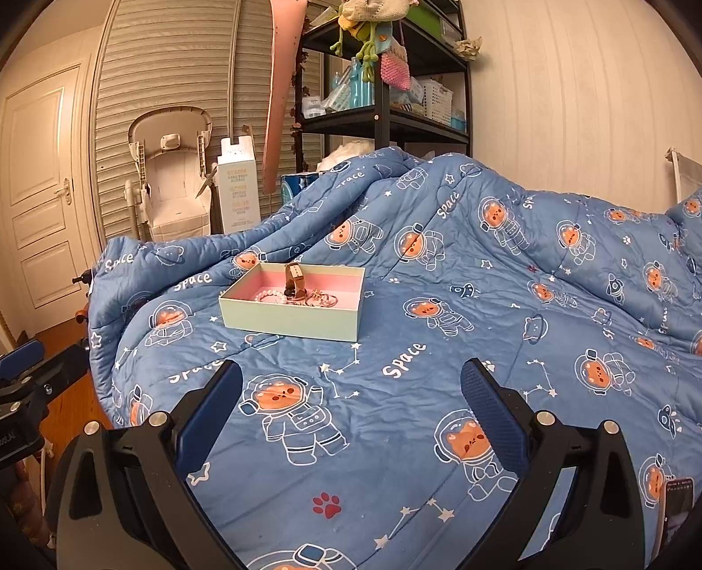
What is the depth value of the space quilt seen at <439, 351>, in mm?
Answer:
I'd estimate 329 millimetres.
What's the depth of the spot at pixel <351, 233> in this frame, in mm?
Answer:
Roughly 530 millimetres from the viewpoint.
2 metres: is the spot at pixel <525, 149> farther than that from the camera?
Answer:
no
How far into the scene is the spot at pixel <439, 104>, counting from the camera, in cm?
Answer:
The depth is 100.5 centimetres.
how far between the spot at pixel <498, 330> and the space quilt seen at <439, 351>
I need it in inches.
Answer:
They're about 4.4 inches apart.
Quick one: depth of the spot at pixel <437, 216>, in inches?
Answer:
About 20.6 inches from the camera.
